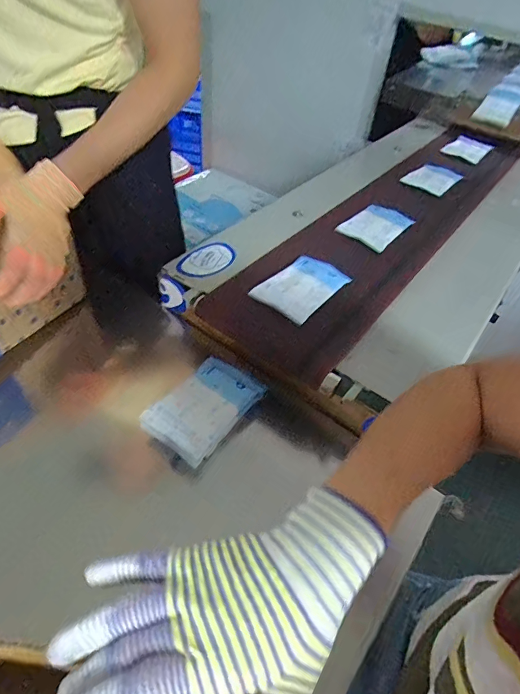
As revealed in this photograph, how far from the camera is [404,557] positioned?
0.469m

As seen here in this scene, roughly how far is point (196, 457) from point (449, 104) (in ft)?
3.772

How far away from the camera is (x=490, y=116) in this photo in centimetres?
104.4

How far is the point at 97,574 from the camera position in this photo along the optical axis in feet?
0.830

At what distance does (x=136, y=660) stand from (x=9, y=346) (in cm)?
46.9

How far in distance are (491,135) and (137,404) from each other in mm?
1120

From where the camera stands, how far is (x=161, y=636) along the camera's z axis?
0.735ft

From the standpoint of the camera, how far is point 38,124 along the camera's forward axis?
565 mm

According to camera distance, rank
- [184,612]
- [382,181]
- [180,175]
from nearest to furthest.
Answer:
[184,612]
[382,181]
[180,175]

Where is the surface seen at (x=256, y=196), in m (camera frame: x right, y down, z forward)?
(-0.010, -0.421, 1.192)

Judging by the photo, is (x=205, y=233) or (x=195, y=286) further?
(x=205, y=233)

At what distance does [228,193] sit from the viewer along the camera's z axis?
1204mm

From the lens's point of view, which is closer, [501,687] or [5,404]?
[501,687]

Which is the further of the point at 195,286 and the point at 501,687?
the point at 195,286

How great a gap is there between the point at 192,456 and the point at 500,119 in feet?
3.715

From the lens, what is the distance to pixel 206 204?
1.186m

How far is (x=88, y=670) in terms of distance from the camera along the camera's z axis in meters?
0.223

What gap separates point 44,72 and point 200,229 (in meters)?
0.556

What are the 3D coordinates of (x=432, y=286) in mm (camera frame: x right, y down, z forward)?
(655, -230, 1612)

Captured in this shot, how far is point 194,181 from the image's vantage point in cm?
120.8

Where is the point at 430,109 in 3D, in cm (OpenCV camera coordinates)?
(47.0, -65.6, 117.3)

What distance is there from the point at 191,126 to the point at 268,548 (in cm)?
222.9

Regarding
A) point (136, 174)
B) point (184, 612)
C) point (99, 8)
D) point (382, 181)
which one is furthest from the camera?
point (382, 181)
